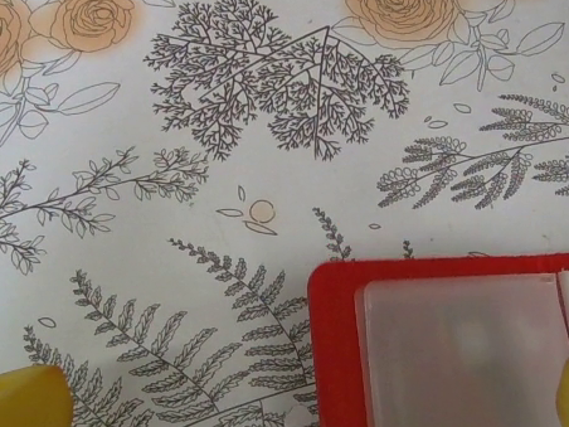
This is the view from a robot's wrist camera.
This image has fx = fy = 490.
Input: Distance, please: fingertips to the red cover at (334, 284). [inches] A rough figure will do.
Output: 2 in.
